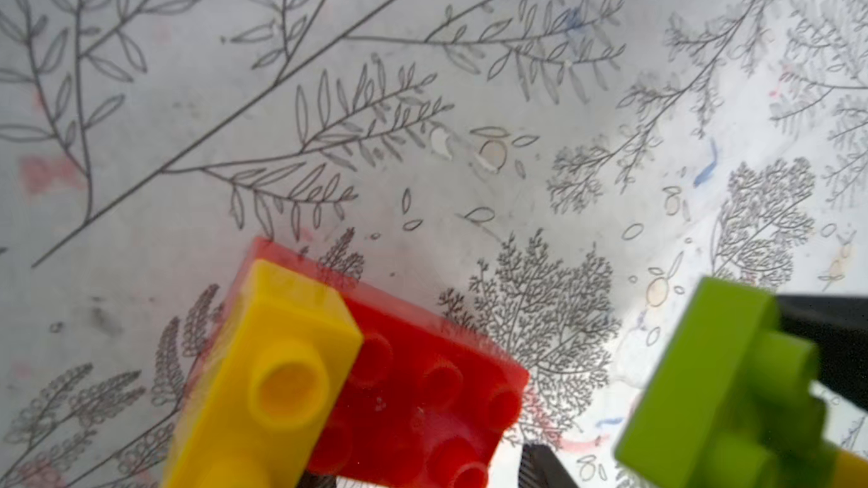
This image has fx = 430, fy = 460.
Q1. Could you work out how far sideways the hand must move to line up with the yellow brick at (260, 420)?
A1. 2.0 centimeters left.

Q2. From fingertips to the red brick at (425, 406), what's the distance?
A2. 2.3 centimeters.

